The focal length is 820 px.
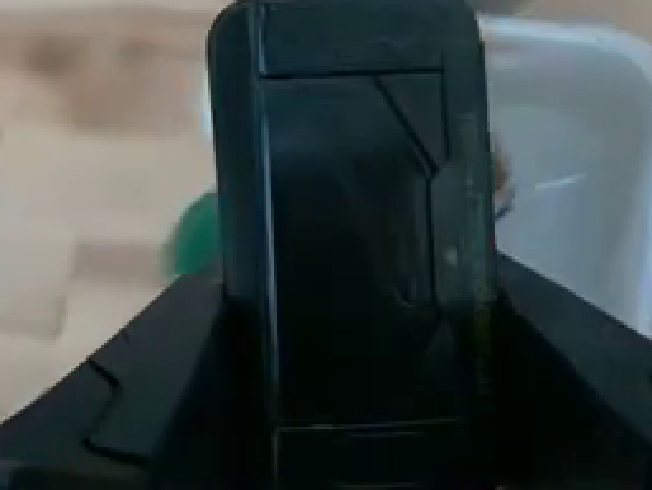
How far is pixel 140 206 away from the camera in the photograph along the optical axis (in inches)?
13.76

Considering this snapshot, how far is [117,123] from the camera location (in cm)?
35.3

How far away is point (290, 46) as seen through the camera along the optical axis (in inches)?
3.53

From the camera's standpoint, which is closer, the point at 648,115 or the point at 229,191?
the point at 229,191

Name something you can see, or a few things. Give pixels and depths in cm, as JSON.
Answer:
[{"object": "dark rectangular packet", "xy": [348, 217], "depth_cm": 9.0}]

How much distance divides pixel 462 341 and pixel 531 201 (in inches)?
9.08

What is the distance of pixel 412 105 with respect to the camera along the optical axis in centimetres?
9.0

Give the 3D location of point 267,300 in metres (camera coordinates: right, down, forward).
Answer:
(-0.006, 0.006, 0.090)

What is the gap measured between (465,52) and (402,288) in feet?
0.09

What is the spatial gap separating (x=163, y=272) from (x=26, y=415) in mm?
284

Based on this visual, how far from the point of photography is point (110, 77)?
0.35 meters

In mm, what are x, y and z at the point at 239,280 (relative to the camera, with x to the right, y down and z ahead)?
(-10, 4, 91)

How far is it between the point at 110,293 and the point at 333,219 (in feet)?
0.91

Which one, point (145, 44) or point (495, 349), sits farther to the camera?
point (145, 44)

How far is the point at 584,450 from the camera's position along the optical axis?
0.254ft

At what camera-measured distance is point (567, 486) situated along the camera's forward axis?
8.2 cm

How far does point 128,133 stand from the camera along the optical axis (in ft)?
1.15

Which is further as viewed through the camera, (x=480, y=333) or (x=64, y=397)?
(x=480, y=333)
